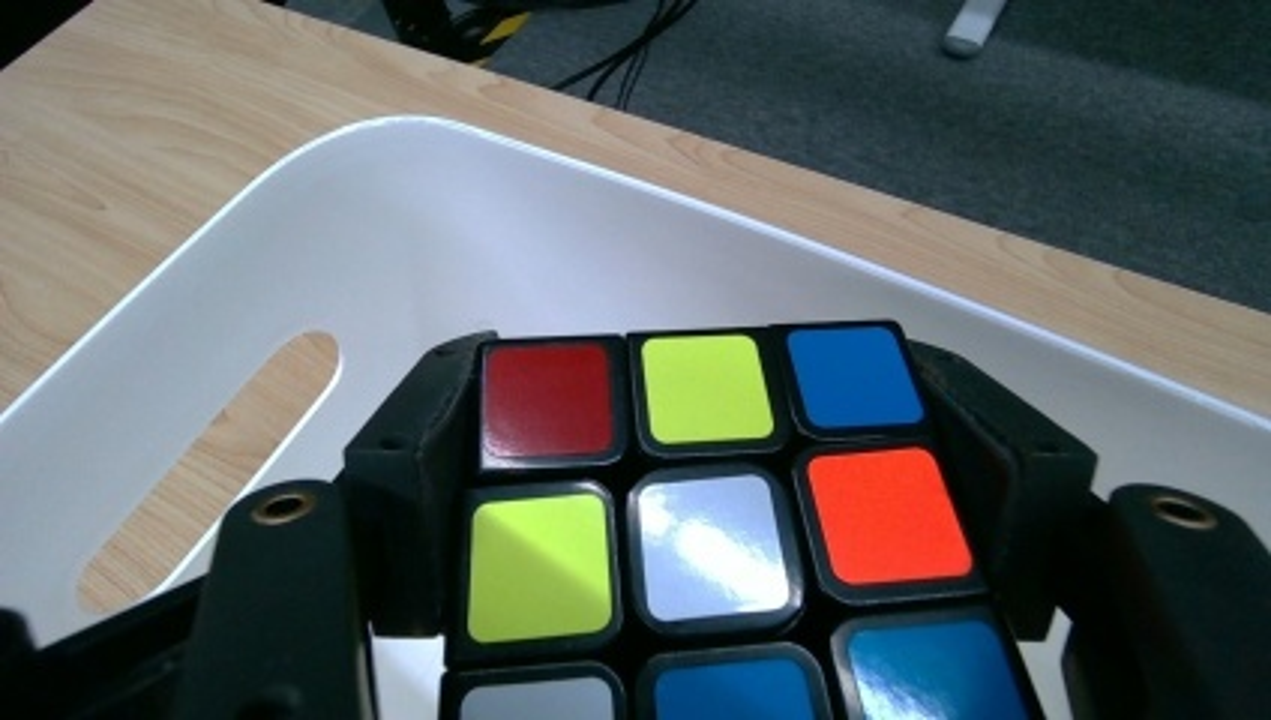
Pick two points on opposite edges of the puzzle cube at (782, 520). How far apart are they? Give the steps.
Real size ≈ 5.9 cm
Edge pixels: (463, 525), (958, 518)
Size in pixels = sqrt((958 - 463)^2 + (525 - 518)^2) = 495 px
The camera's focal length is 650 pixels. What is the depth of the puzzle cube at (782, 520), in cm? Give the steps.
Distance = focal length * real size / size in pixels = 650 * 5.9 / 495 = 7.7 cm
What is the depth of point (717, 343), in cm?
9.3
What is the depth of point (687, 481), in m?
0.081
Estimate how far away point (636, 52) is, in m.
1.356
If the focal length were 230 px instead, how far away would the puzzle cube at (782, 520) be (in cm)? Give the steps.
Distance = focal length * real size / size in pixels = 230 * 5.9 / 495 = 2.7 cm
